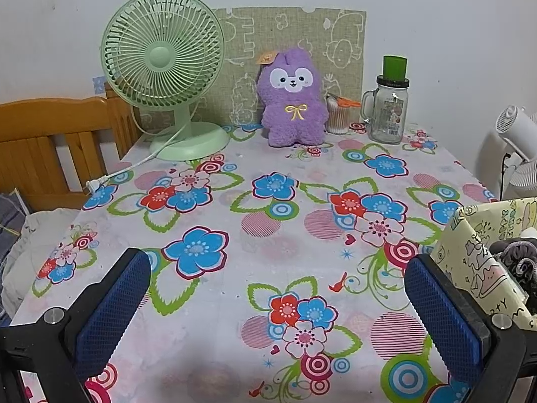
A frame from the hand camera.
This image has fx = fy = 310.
To bring the yellow cartoon-print box at 461,252 to the flowered cloth at 276,338, is the motion to the right or to the left in the image?
Left
Toward which side of the frame must the yellow cartoon-print box at 461,252 be moved to get to the wooden headboard at 29,119? Say left or right.
Left
I'm trying to figure out the layout here. Is the wooden headboard at 29,119 on the left or the right of the purple plush toy in the photo?
Left
Look at the flowered cloth at 276,338: is the green desk fan to its left or its right in the photo?
Left
Destination is the flowered cloth at 276,338. Moving the green desk fan there: closer to the camera or farther from the camera?
Closer
